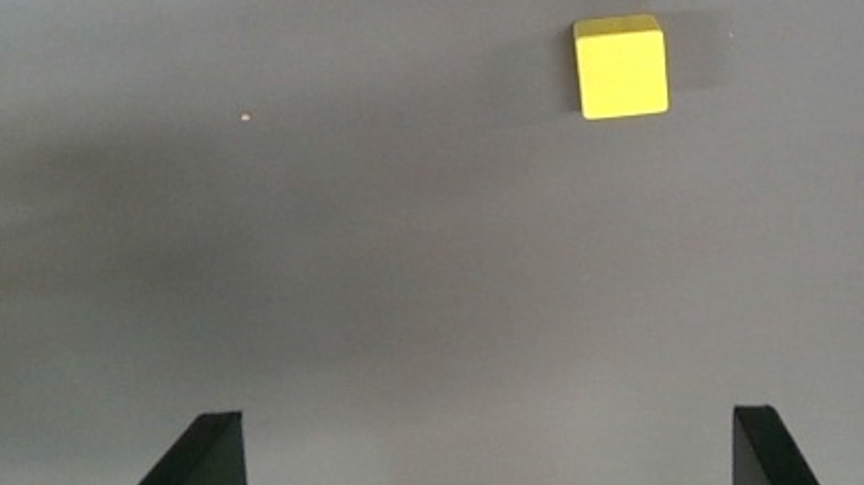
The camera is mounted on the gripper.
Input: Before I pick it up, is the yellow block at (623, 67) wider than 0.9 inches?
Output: yes
